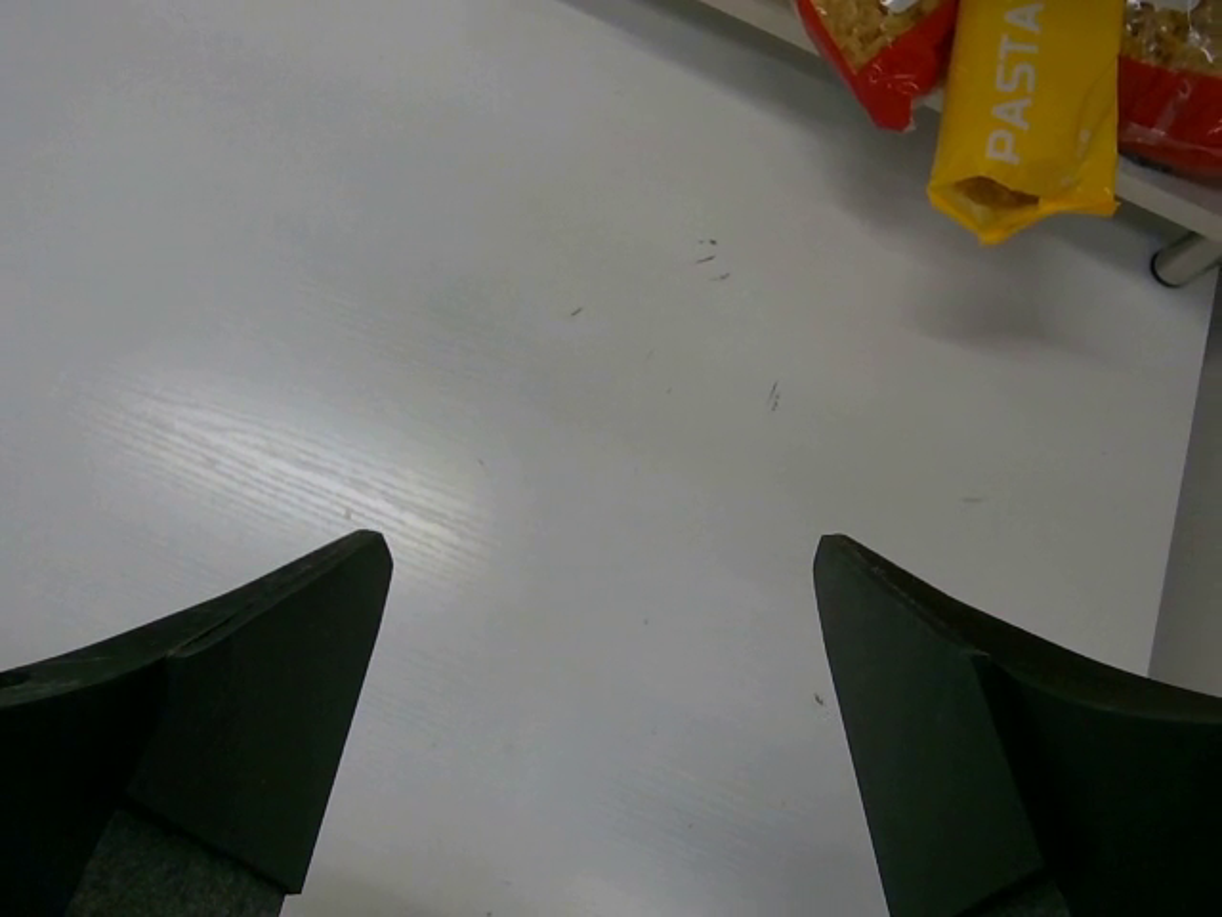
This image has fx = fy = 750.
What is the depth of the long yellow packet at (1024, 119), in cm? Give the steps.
True size ≈ 7.5 cm
Edge pixels: (945, 117), (1116, 123)
Size in the image = √((1116 − 945)² + (123 − 117)²) = 171 px
Depth = focal length × true size ÷ size in the image = 750 × 7.5 ÷ 171 = 32.9 cm
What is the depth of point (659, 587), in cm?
38.2
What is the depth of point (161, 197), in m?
0.411
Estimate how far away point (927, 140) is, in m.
0.448
